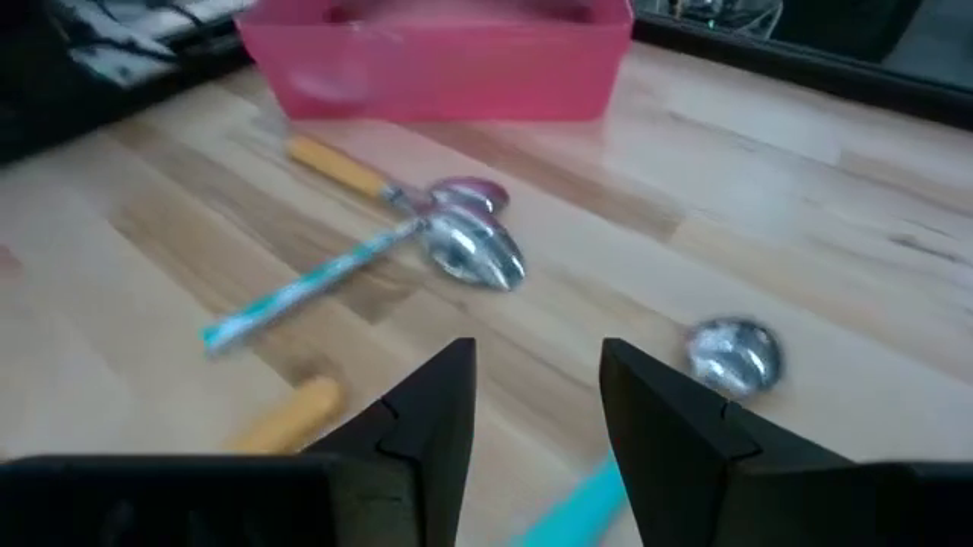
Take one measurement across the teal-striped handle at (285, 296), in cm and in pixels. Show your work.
Physical span ~ 11.7 cm
Endpoints: (204, 343), (419, 220)
Span in the image = sqrt((419 - 204)**2 + (343 - 220)**2) = 248 px
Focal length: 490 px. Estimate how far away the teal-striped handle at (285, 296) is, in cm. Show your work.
Distance = focal length * physical span / span in the image = 490 * 11.7 / 248 = 23.1 cm
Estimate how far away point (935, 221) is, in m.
0.28
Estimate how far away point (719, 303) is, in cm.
24.0
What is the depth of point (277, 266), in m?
0.25
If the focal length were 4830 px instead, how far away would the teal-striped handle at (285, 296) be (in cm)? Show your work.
Distance = focal length * physical span / span in the image = 4830 * 11.7 / 248 = 227.9 cm
